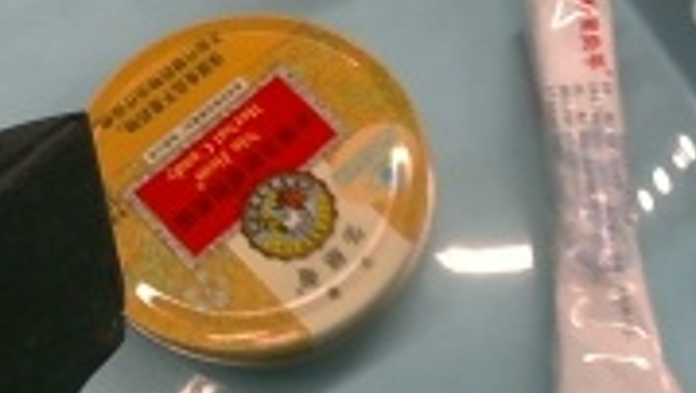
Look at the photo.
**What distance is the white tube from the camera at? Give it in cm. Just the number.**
15.8

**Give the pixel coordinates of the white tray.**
not in view

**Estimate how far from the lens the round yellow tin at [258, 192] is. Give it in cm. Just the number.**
16.6

